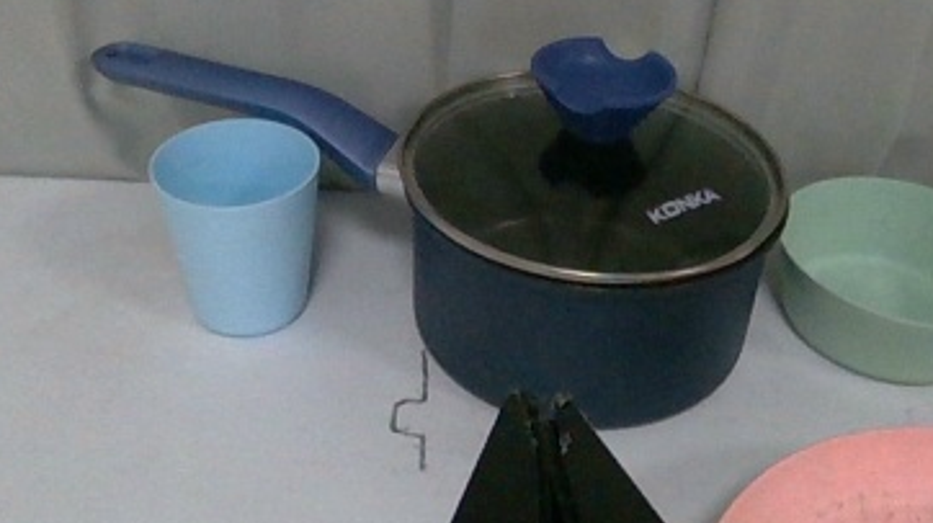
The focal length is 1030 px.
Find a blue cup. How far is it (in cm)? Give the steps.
Pixel: (233, 181)
Edge pixels: (234, 119), (234, 336)
Apparent size = 336 - 119 = 217 px
Real size ≈ 10.3 cm
Distance from the camera = focal length × real size / apparent size = 1030 × 10.3 / 217 = 48.9 cm
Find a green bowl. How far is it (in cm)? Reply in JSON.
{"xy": [898, 279], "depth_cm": 53.4}
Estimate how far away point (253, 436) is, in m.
0.445
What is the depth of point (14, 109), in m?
0.562
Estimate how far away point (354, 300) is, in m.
0.520
